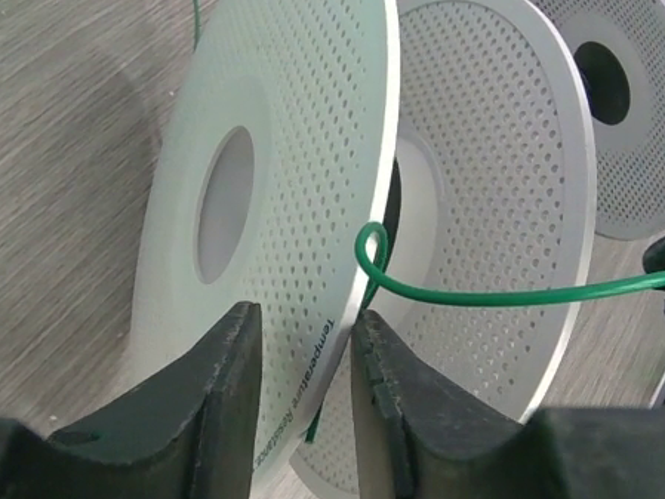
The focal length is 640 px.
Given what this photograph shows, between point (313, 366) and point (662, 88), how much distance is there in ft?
1.299

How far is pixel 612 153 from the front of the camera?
15.41 inches

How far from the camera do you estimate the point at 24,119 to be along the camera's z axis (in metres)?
0.282

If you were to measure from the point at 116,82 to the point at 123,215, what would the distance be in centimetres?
6.6

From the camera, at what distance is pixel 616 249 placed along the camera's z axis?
48.5cm

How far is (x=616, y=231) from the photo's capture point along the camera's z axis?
37.9 cm

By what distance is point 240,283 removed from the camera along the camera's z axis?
0.174 m

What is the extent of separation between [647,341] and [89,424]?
49.0 centimetres

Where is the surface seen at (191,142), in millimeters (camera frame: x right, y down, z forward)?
(-51, -39, 230)

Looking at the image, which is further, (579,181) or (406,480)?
(579,181)

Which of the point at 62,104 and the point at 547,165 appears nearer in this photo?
the point at 547,165

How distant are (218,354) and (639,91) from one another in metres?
0.397

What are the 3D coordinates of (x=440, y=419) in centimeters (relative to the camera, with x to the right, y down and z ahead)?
(1.4, 2.2, 8.2)

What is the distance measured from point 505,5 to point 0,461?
21.0 centimetres

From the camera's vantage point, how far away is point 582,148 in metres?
0.189

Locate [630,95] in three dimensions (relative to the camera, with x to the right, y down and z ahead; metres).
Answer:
(0.191, -0.099, 0.414)

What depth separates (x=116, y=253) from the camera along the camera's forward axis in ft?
0.963

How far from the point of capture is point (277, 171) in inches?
6.59

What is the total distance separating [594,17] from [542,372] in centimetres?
30.9

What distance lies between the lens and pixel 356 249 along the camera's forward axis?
130mm

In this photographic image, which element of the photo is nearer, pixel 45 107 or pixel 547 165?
pixel 547 165

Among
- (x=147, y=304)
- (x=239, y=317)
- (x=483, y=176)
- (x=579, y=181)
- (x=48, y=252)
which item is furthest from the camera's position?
(x=48, y=252)

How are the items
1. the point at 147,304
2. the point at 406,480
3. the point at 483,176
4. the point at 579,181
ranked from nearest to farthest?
the point at 406,480
the point at 579,181
the point at 483,176
the point at 147,304
